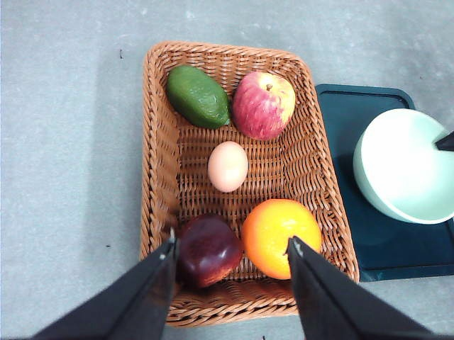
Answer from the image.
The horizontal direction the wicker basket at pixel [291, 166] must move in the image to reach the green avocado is left.
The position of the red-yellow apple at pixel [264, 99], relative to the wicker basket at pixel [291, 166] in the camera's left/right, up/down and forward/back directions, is 4 centimetres to the left, 7 centimetres up and 4 centimetres back.
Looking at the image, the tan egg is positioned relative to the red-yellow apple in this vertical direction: down.
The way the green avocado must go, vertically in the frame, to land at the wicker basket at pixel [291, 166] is down.
